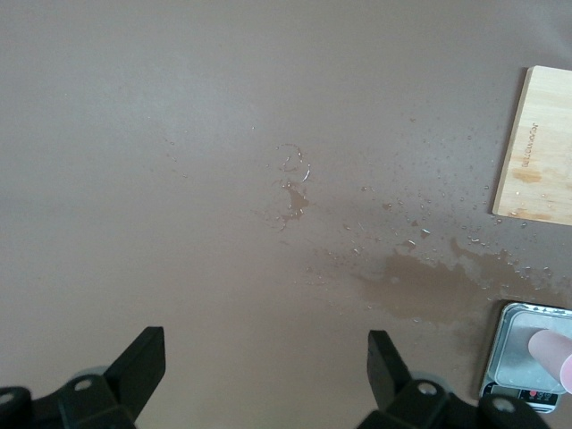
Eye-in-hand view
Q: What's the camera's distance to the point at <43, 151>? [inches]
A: approximately 22.0 in
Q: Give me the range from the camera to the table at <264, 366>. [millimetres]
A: approximately 632 mm
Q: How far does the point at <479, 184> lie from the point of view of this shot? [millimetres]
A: approximately 580 mm
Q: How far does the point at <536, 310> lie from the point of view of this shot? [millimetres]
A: approximately 590 mm
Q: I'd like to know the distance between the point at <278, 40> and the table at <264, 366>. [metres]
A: approximately 0.558 m
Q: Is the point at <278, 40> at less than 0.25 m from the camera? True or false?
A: false
